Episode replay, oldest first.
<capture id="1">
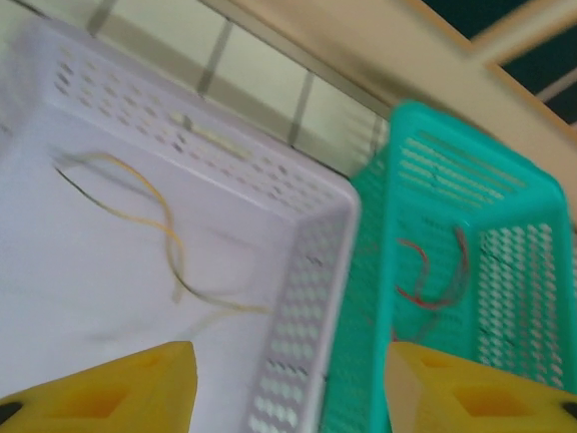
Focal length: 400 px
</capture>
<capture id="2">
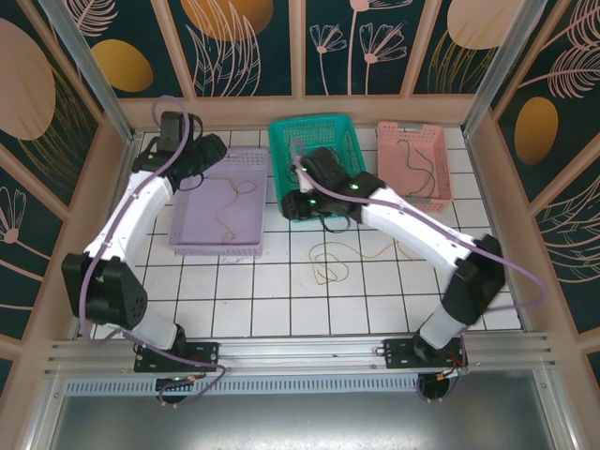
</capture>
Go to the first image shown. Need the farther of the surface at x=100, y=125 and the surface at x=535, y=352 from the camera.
The surface at x=535, y=352.
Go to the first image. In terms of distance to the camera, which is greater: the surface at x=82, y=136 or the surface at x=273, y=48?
The surface at x=273, y=48.
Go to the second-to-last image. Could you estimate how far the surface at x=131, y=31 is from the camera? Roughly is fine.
34 cm.
